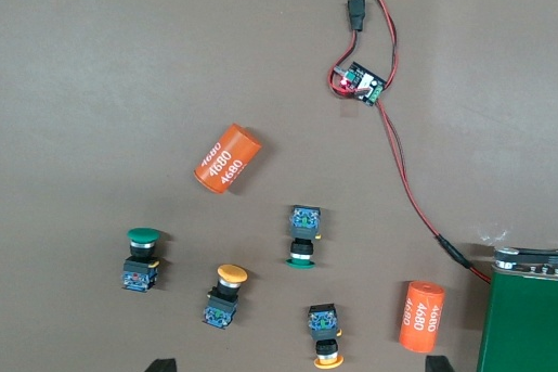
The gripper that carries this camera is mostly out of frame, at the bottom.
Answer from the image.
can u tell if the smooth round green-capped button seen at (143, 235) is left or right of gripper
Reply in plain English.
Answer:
In this image, the smooth round green-capped button seen at (143, 235) sits on the gripper's left.
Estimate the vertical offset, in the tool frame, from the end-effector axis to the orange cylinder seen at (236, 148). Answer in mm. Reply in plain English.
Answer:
For the arm to point straight at the orange cylinder seen at (236, 148), its up/down shift in the gripper frame is 103mm up.
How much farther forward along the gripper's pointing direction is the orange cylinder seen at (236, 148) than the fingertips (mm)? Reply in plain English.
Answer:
The approach-axis offset between the TCP and the orange cylinder seen at (236, 148) is 348mm.
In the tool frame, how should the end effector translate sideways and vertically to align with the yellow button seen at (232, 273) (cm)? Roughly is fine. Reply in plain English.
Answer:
The sideways and vertical offset from the gripper's axis to the yellow button seen at (232, 273) is 12cm left and 6cm down.
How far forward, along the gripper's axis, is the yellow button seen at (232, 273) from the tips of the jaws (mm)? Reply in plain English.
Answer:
The remaining forward travel before the fingers are even with the yellow button seen at (232, 273) is 374mm.
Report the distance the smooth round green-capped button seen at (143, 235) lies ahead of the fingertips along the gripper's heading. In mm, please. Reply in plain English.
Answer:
The forward distance from the fingertips along the approach axis to the smooth round green-capped button seen at (143, 235) is 374mm.
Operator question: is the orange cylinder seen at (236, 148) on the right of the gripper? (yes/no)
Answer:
No.
